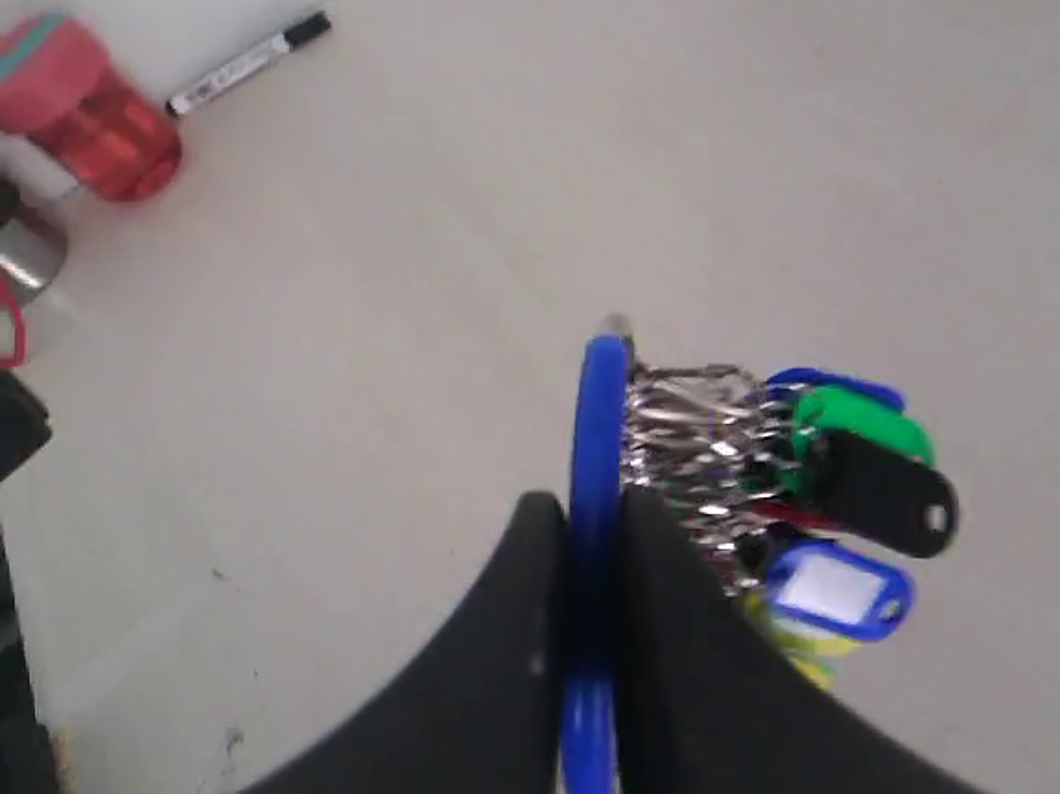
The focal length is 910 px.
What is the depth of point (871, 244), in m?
0.419
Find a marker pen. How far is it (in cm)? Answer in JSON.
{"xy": [227, 76], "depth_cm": 70.1}
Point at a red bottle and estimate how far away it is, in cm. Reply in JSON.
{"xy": [67, 102], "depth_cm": 58.9}
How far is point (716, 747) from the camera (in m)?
0.064
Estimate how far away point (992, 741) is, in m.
0.295
